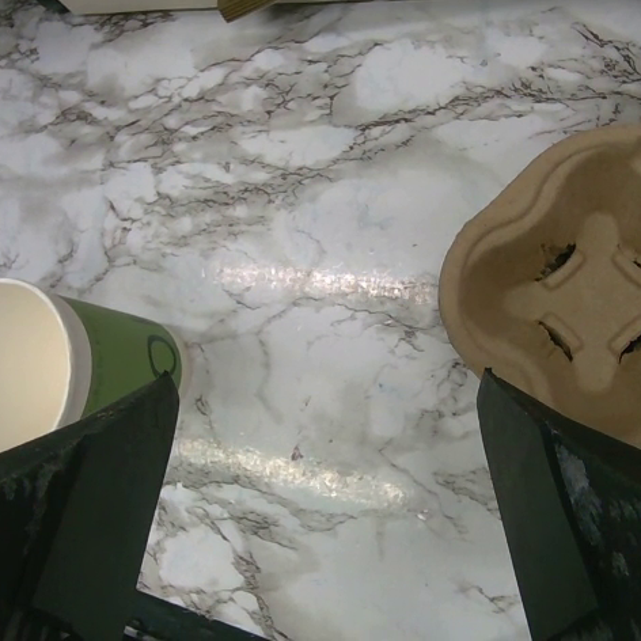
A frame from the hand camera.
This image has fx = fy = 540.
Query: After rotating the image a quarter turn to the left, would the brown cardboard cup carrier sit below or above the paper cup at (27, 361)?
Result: above
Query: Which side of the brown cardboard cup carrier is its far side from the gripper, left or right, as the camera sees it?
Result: right
